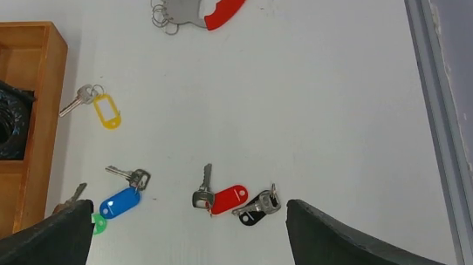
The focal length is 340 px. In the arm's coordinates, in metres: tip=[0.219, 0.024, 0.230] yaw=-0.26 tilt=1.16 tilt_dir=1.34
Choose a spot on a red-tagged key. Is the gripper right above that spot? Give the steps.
Red-tagged key: at (231, 197)
Spot straight below the gripper: (202, 239)
Gap right in the image ~ 0.032 m
Gap up in the image ~ 0.045 m
Image right, in the arm's axes = (cos(yaw), sin(yaw)) = (cos(-0.26), sin(-0.26)) = (0.966, -0.257)
Image up, in the arm's axes = (-sin(yaw), cos(yaw)) = (0.257, 0.966)
Move = gap right * image right + gap up * image up = 0.032 * (0.966, -0.257) + 0.045 * (0.257, 0.966) = (0.042, 0.035) m
New position = tip + move = (0.219, 0.024) + (0.042, 0.035) = (0.261, 0.059) m
Distance to move = sqrt(0.042**2 + 0.035**2) = 0.055 m
Lined up (within 0.02 m)? 0.055 >= 0.02, so no
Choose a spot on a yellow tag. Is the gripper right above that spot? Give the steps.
Yellow tag: at (113, 122)
Spot straight below the gripper: (202, 239)
Gap right in the image ~ -0.105 m
Gap up in the image ~ 0.137 m
Image right, in the arm's axes = (cos(yaw), sin(yaw)) = (cos(-0.26), sin(-0.26)) = (0.966, -0.257)
Image up, in the arm's axes = (-sin(yaw), cos(yaw)) = (0.257, 0.966)
Move = gap right * image right + gap up * image up = -0.105 * (0.966, -0.257) + 0.137 * (0.257, 0.966) = (-0.066, 0.159) m
New position = tip + move = (0.219, 0.024) + (-0.066, 0.159) = (0.153, 0.183) m
Distance to move = sqrt((-0.066)**2 + 0.159**2) = 0.172 m
Lined up (within 0.02 m)? 0.172 >= 0.02, so no
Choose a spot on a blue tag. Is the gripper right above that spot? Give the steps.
Blue tag: at (128, 197)
Spot straight below the gripper: (202, 239)
Gap right in the image ~ -0.080 m
Gap up in the image ~ 0.046 m
Image right, in the arm's axes = (cos(yaw), sin(yaw)) = (cos(-0.26), sin(-0.26)) = (0.966, -0.257)
Image up, in the arm's axes = (-sin(yaw), cos(yaw)) = (0.257, 0.966)
Move = gap right * image right + gap up * image up = -0.080 * (0.966, -0.257) + 0.046 * (0.257, 0.966) = (-0.065, 0.065) m
New position = tip + move = (0.219, 0.024) + (-0.065, 0.065) = (0.154, 0.089) m
Distance to move = sqrt((-0.065)**2 + 0.065**2) = 0.092 m
Lined up (within 0.02 m)? 0.092 >= 0.02, so no
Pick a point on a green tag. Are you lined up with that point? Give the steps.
Green tag: at (101, 225)
Spot straight below the gripper: (202, 239)
Gap right in the image ~ -0.110 m
Gap up in the image ~ 0.015 m
Image right, in the arm's axes = (cos(yaw), sin(yaw)) = (cos(-0.26), sin(-0.26)) = (0.966, -0.257)
Image up, in the arm's axes = (-sin(yaw), cos(yaw)) = (0.257, 0.966)
Move = gap right * image right + gap up * image up = -0.110 * (0.966, -0.257) + 0.015 * (0.257, 0.966) = (-0.102, 0.043) m
New position = tip + move = (0.219, 0.024) + (-0.102, 0.043) = (0.117, 0.067) m
Distance to move = sqrt((-0.102)**2 + 0.043**2) = 0.111 m
Lined up (within 0.02 m)? 0.111 >= 0.02, so no
